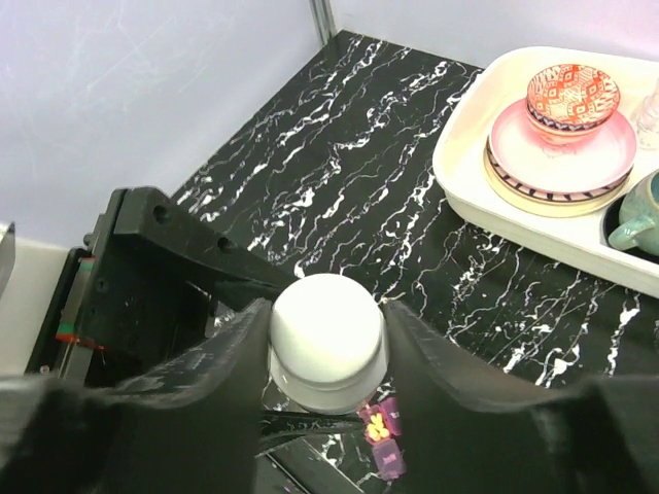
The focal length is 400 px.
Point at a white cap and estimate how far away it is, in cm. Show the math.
Position in the image: (327, 350)
Edge pixels: (328, 274), (328, 412)
Size in pixels = 412 - 274 = 138 px
Real size ≈ 5.1 cm
Distance = focal length * real size / size in pixels = 400 * 5.1 / 138 = 14.8 cm
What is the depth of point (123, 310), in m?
0.151
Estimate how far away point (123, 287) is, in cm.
15.2
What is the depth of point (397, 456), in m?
0.445
